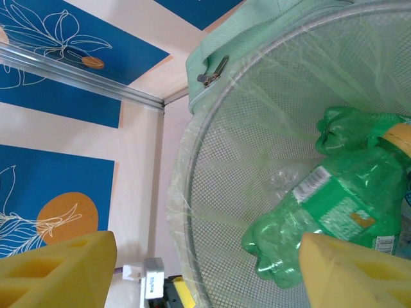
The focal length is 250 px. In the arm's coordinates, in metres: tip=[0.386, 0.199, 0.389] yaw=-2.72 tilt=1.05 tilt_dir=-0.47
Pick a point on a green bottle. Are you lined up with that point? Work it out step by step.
Green bottle: at (327, 212)
Going straight down, the gripper lands at: (351, 235)
Gap right in the image ≈ -0.013 m
Gap up in the image ≈ 0.017 m
Image right, in the arm's axes = (cos(yaw), sin(yaw)) = (cos(-2.72), sin(-2.72)) = (-0.912, -0.409)
Image up, in the arm's axes = (-sin(yaw), cos(yaw)) = (0.409, -0.912)
Move = gap right × image right + gap up × image up = -0.013 × (-0.912, -0.409) + 0.017 × (0.409, -0.912) = (0.019, -0.010) m
Goal = tip + move = (0.386, 0.199) + (0.019, -0.010) = (0.405, 0.189) m
Distance to move = √(0.019² + (-0.010)²) = 0.021 m
Lined up (within 0.02 m)? 0.021 ≥ 0.02, so no
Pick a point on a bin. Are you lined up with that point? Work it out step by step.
Bin: at (192, 192)
Going straight down, the gripper lands at: (351, 235)
Gap right in the image ≈ -0.130 m
Gap up in the image ≈ 0.038 m
Image right, in the arm's axes = (cos(yaw), sin(yaw)) = (cos(-2.72), sin(-2.72)) = (-0.912, -0.409)
Image up, in the arm's axes = (-sin(yaw), cos(yaw)) = (0.409, -0.912)
Move = gap right × image right + gap up × image up = -0.130 × (-0.912, -0.409) + 0.038 × (0.409, -0.912) = (0.134, 0.019) m
Goal = tip + move = (0.386, 0.199) + (0.134, 0.019) = (0.520, 0.218) m
Distance to move = √(0.134² + 0.019²) = 0.135 m
Lined up (within 0.02 m)? 0.135 ≥ 0.02, so no
